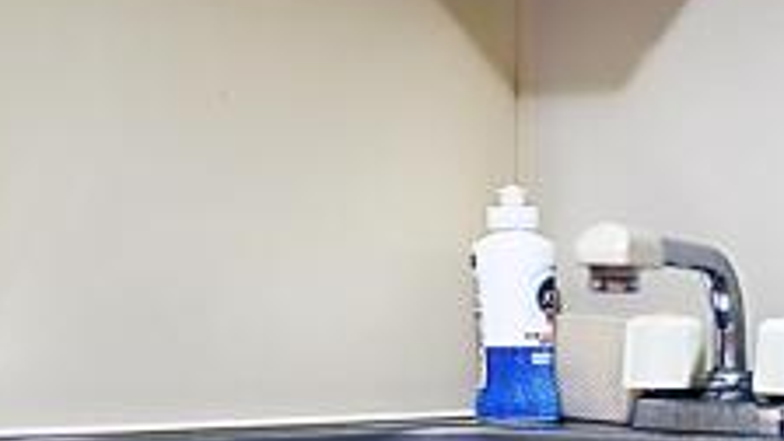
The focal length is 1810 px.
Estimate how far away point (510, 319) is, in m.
1.477
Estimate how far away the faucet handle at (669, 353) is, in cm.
137.6
